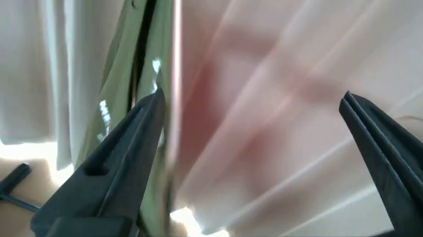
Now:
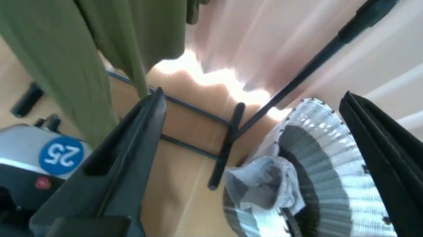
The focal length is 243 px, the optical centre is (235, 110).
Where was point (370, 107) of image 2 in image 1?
on the gripper
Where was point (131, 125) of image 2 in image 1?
on the gripper
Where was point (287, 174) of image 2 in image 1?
out of view
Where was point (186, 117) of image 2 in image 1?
out of view
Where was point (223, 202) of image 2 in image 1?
out of view
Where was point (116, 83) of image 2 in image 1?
hidden
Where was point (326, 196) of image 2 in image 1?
out of view
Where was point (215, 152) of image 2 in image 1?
out of view
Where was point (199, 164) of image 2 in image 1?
out of view
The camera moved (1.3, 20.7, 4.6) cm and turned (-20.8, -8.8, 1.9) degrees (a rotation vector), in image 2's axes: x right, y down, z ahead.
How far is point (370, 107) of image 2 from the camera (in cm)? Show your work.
In image 1: it moves with the camera, so can't triangulate
Depth by eye ≈ 15.2 cm
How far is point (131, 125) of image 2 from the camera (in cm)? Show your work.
In image 1: it moves with the camera, so can't triangulate
Depth by eye ≈ 13.9 cm
